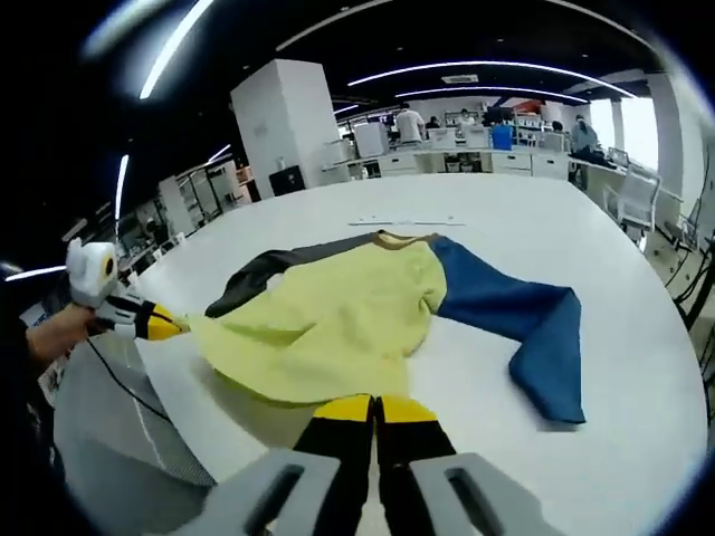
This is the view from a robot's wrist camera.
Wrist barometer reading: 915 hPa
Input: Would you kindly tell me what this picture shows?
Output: A long-sleeved top is spread on a white table in a lab-like office, with a gripper in the foreground and another hand-held gripper at the left touching the fabric.
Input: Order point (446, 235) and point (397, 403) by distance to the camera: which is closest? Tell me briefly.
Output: Point (397, 403), by the look of it.
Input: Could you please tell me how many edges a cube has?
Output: A cube has 12 edges.
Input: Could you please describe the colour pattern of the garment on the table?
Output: Yellow-green body with contrasting sleeves
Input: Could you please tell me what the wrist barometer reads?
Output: The wrist barometer reads 915 hPa.
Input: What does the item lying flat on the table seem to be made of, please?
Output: Soft fabric
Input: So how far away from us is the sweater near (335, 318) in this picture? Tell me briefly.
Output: Looks like 266 millimeters.
